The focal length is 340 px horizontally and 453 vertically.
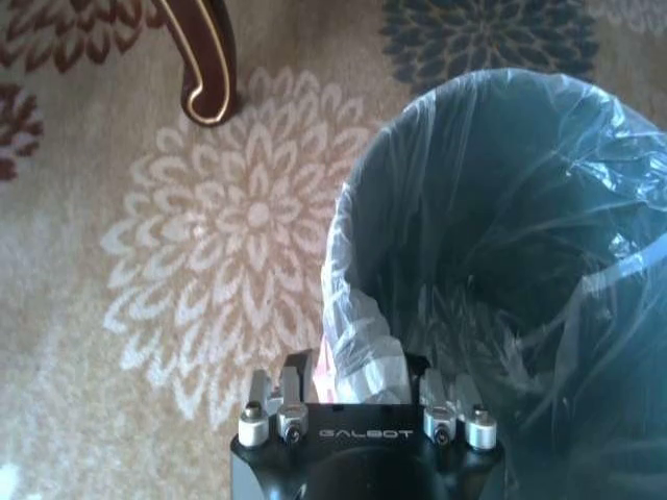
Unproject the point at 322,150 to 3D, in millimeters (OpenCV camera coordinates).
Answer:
(-28, -137, 603)

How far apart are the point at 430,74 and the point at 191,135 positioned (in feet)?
1.520

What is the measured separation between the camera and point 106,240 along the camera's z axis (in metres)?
0.560

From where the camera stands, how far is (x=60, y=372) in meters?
0.484

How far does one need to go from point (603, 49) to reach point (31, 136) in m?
1.129

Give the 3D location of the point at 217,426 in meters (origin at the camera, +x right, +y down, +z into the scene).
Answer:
(-0.166, 0.178, 0.462)

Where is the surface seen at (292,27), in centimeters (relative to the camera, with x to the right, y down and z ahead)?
(-9.8, -36.2, 72.2)

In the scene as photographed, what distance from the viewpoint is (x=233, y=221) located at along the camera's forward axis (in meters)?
0.569

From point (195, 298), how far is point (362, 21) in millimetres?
533

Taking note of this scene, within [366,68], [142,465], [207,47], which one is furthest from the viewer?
[366,68]

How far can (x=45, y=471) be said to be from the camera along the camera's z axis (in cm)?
44.0

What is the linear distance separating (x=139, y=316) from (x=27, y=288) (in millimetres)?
188

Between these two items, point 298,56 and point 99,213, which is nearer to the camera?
point 99,213

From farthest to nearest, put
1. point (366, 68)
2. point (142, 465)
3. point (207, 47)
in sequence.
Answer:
1. point (366, 68)
2. point (207, 47)
3. point (142, 465)

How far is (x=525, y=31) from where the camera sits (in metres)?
0.698

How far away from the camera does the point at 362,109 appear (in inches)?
24.87

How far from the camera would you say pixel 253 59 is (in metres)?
0.692

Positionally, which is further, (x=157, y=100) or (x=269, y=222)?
(x=157, y=100)

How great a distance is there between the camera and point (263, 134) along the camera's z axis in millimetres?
633

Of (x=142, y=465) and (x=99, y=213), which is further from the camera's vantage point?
(x=99, y=213)

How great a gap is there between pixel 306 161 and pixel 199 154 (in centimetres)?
20.0

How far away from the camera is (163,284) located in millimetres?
534

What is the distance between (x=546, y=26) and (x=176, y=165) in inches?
30.26
